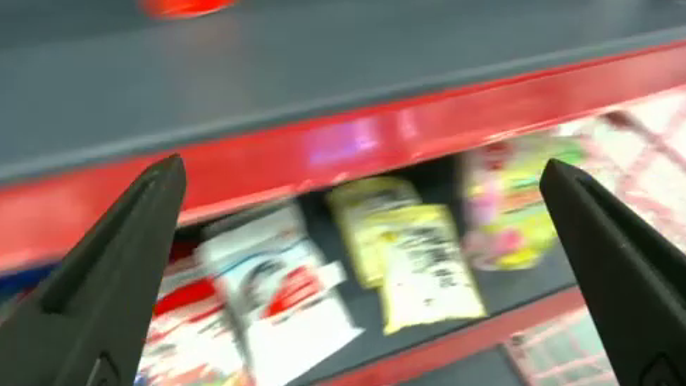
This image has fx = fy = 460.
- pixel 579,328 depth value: 110.3 cm.
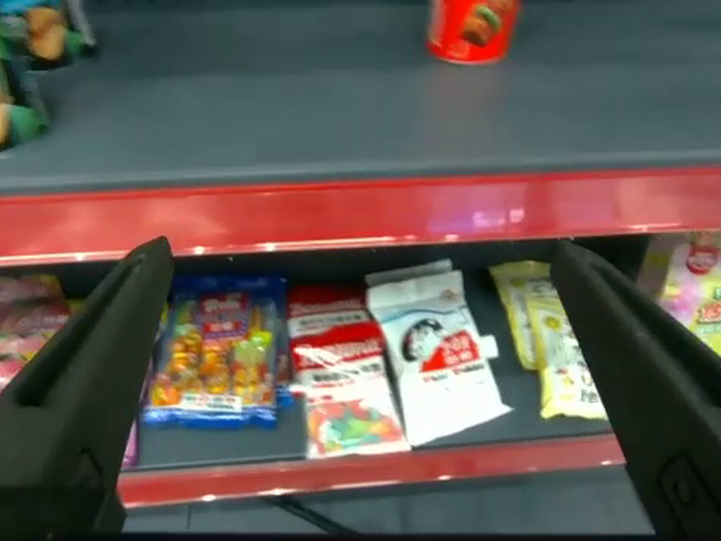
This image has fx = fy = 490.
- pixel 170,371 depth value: 61.1 cm.
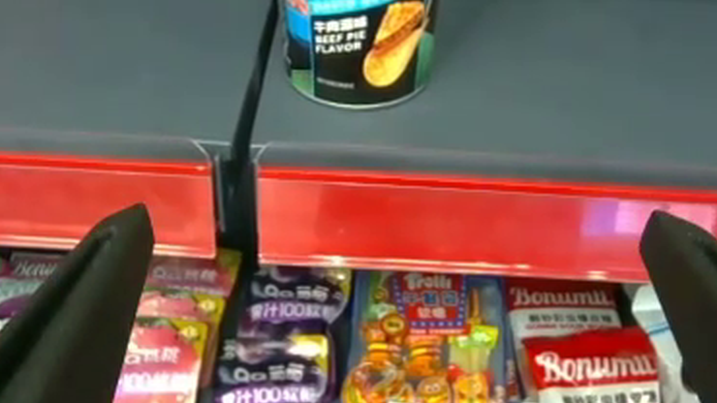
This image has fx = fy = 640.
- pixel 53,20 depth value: 31.4 cm.
